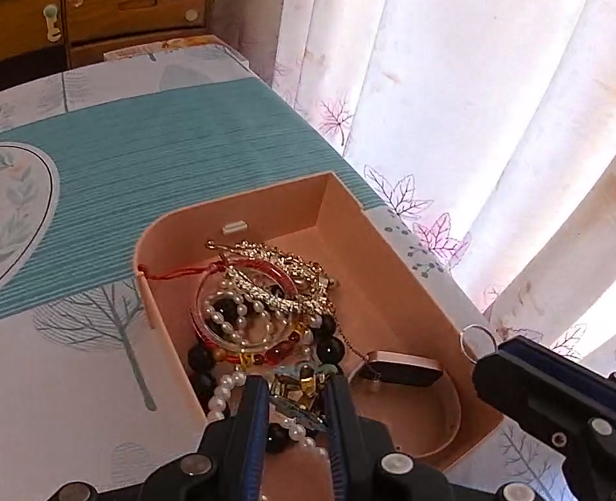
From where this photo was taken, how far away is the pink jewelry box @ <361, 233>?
23.8 centimeters
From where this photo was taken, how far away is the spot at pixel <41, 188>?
26.3 centimeters
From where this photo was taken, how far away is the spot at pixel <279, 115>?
38.0 centimeters
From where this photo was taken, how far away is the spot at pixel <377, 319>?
24.1 centimeters
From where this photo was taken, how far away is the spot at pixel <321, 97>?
59.9 centimeters
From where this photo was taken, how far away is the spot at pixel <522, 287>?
31.1 centimeters
